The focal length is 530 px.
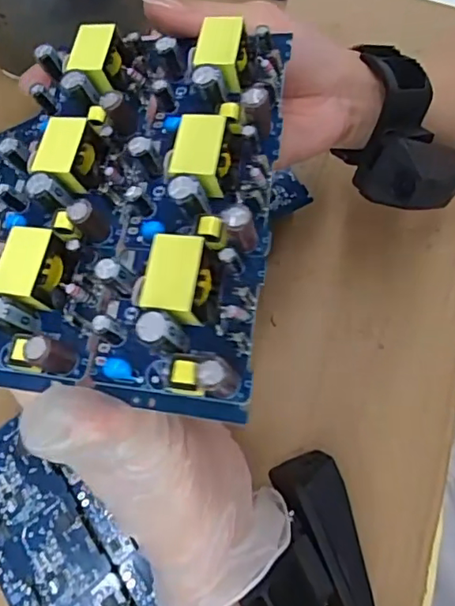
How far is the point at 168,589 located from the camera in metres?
0.22

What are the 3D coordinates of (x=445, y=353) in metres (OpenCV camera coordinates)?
(0.127, 0.025, 0.328)

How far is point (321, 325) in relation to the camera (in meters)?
0.33

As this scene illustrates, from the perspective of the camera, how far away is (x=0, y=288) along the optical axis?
6.17 inches

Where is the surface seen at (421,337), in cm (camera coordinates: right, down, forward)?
(11.4, 1.5, 33.0)

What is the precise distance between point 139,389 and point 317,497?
0.14m

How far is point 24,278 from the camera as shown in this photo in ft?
0.51

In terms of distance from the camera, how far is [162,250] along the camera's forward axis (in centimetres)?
14.9

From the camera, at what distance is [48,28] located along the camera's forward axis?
0.971 feet

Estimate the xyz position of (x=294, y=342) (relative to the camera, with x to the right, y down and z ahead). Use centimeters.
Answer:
(3.9, 1.9, 32.7)

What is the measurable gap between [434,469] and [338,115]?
195 mm

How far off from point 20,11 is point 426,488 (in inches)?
13.76

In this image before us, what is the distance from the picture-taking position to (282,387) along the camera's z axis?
0.32m

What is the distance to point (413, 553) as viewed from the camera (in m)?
0.31

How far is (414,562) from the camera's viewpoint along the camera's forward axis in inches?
12.11

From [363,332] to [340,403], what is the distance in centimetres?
4.3
